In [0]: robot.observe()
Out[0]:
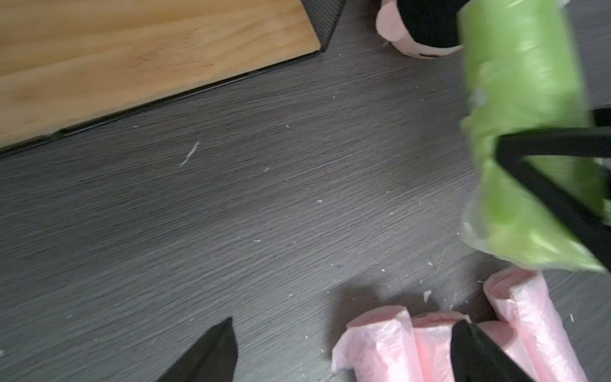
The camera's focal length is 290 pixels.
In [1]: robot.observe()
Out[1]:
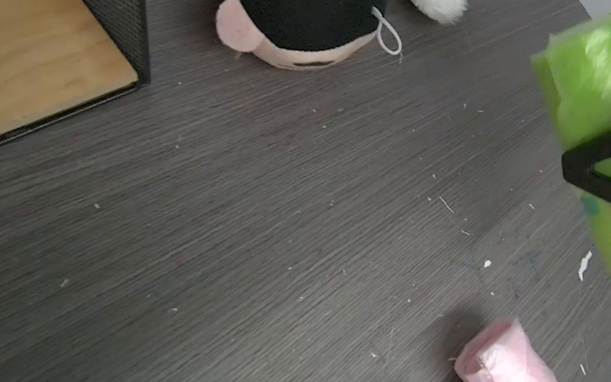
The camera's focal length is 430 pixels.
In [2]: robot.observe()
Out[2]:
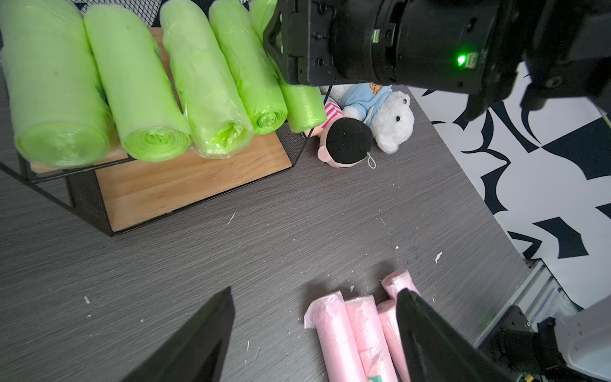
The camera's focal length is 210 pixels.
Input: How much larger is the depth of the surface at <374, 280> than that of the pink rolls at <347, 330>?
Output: about 93 millimetres
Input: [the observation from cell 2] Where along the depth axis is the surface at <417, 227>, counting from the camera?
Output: about 494 millimetres
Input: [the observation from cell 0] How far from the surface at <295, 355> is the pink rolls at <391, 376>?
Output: about 76 millimetres
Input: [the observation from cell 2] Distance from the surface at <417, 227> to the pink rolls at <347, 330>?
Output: about 286 millimetres
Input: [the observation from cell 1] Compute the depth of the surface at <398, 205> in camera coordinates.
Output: about 329 millimetres
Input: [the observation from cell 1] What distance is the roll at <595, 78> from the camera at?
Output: about 193 millimetres
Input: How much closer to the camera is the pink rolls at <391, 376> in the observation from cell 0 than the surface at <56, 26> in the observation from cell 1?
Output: 97 millimetres
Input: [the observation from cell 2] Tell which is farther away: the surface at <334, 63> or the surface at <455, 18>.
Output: the surface at <334, 63>
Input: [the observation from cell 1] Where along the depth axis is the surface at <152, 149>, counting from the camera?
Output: about 301 millimetres
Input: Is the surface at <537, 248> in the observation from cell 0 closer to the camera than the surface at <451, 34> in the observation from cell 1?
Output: yep
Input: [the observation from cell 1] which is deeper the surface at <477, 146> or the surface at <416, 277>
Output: the surface at <477, 146>
